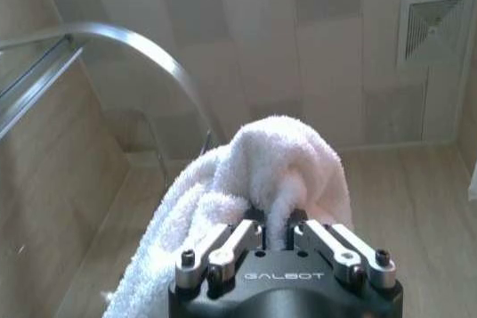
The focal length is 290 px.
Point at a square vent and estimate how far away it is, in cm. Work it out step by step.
Position in the image: (433, 16)
Edges: (400, 24), (467, 28)
Size in the image = √((467 - 400)² + (28 - 24)²) = 67 px
True size ≈ 28.0 cm
Depth = focal length · true size / size in the image = 290 · 28.0 / 67 = 121.2 cm
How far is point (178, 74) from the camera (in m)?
1.095
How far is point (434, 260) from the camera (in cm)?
115.1
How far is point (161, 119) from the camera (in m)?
1.656
